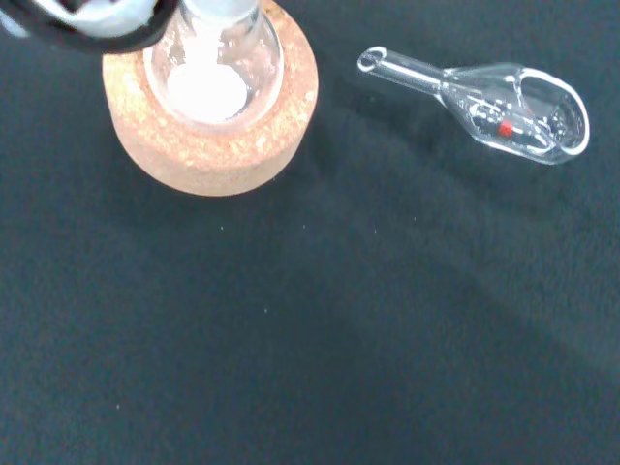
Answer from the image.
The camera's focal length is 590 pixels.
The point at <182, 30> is 5 cm above the table.
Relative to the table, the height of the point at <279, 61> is 4 cm.
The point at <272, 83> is 3 cm above the table.
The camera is 23 cm above the table.
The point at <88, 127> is 0 cm above the table.
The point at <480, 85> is 2 cm above the table.
